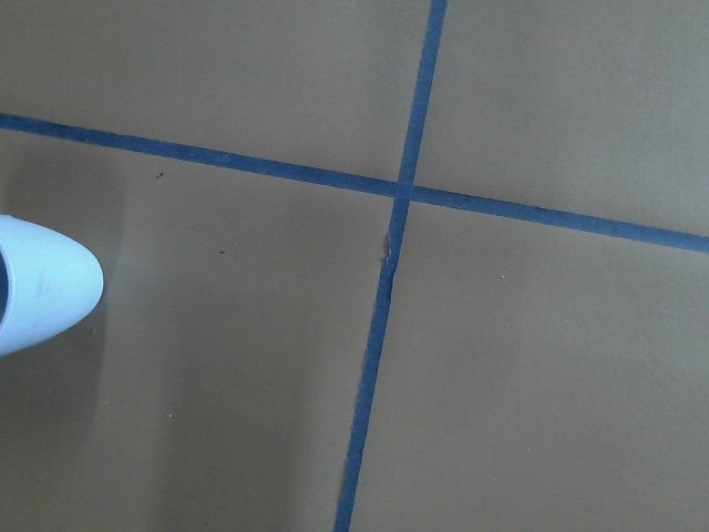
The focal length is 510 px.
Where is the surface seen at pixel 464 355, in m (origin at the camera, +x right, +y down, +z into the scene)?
(0.070, 0.059, 0.331)

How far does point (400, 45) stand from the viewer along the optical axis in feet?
1.095

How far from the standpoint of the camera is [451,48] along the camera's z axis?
0.333 meters

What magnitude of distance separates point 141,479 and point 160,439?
0.095 ft

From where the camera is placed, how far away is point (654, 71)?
33.0cm

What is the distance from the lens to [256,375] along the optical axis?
334 mm

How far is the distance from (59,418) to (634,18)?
45.8 centimetres

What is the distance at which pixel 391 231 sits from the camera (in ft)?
1.092

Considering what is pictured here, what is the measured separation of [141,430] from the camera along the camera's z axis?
335mm

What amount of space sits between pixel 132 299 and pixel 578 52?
1.090 ft

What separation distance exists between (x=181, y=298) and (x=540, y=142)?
25.5cm

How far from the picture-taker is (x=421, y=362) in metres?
0.332

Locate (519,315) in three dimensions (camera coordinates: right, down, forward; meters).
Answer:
(0.105, 0.033, 0.331)

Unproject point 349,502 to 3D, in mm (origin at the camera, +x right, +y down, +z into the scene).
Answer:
(-4, 154, 332)

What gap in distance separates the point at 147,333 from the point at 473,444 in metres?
0.224

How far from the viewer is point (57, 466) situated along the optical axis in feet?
1.102

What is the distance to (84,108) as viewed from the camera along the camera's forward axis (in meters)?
0.338

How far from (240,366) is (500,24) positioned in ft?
0.915
